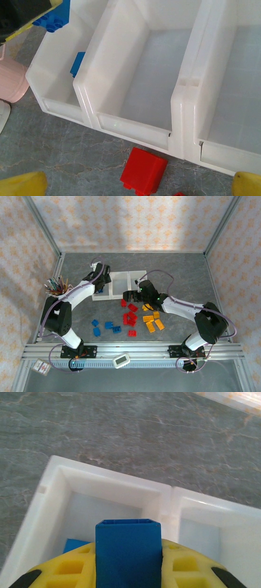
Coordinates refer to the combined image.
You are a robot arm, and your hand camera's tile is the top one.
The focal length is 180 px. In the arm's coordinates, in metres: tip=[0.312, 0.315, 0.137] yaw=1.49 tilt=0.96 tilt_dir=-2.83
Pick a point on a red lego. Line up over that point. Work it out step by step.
Red lego: at (144, 172)
Spot straight below the gripper: (194, 185)
Error right in the picture: about -0.041 m
Error up in the picture: about 0.013 m
Picture right, in the arm's axes = (cos(yaw), sin(yaw)) = (cos(1.49), sin(1.49)) = (0.081, 0.997)
Picture up, in the arm's axes = (-sin(yaw), cos(yaw)) = (-0.997, 0.081)
Move = error right * picture right + error up * picture up = -0.041 * (0.081, 0.997) + 0.013 * (-0.997, 0.081) = (-0.016, -0.040) m
New position = tip + move = (0.312, 0.315) + (-0.016, -0.040) = (0.296, 0.275) m
Distance to move = sqrt((-0.016)^2 + (-0.040)^2) = 0.043 m
Lined up to begin with (within 0.02 m)? 0.043 >= 0.02, so no
